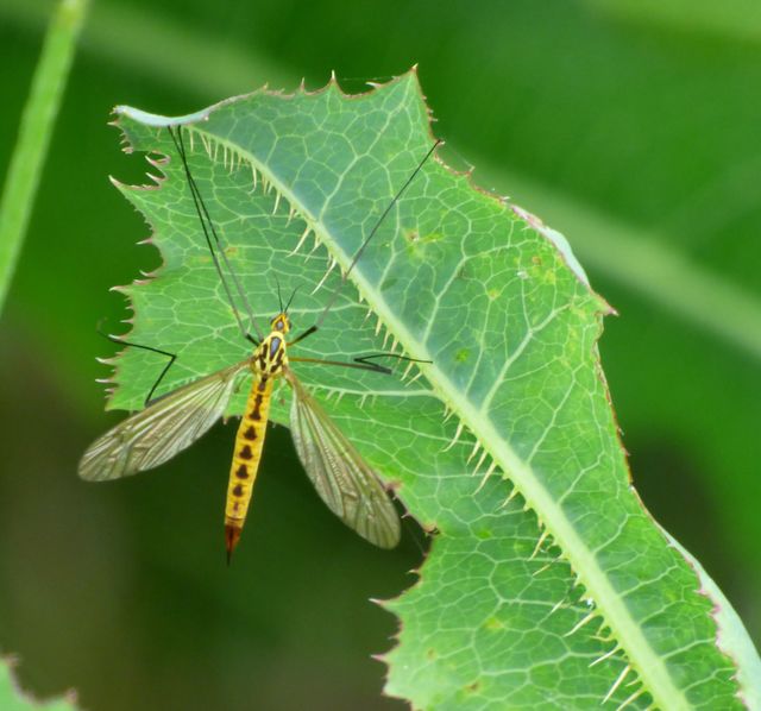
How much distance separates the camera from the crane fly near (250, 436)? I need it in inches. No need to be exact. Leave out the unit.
5
